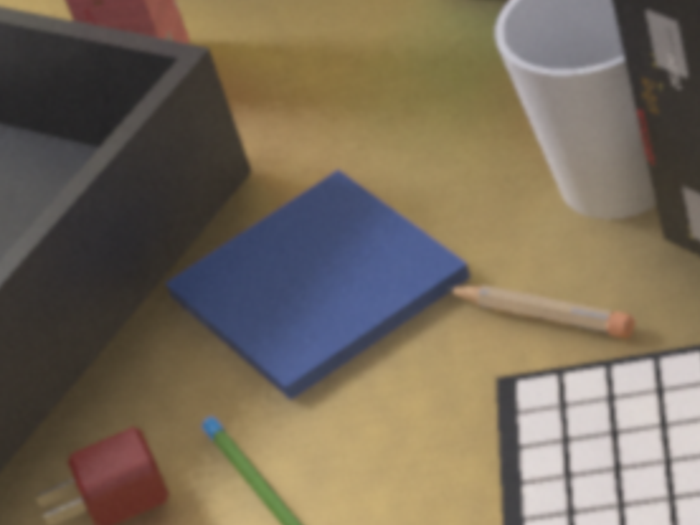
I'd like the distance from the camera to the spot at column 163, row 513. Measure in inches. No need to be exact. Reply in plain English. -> From the lens, the spot at column 163, row 513 is about 42 inches away.
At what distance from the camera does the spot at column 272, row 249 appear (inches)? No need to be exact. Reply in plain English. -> The camera sees the spot at column 272, row 249 at a depth of 46 inches.
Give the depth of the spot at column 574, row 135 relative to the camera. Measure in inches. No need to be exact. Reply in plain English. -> Seen from the camera, the spot at column 574, row 135 lies at a depth of 43 inches.
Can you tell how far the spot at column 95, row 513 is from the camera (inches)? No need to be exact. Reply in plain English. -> The spot at column 95, row 513 sits 42 inches from the camera.
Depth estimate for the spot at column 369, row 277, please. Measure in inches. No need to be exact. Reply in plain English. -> Seen from the camera, the spot at column 369, row 277 lies at a depth of 45 inches.
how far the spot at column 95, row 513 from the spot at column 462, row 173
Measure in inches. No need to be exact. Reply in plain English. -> The estimated distance from the spot at column 462, row 173 to the spot at column 95, row 513 is 10 inches.
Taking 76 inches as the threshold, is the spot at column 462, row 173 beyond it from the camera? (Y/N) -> N
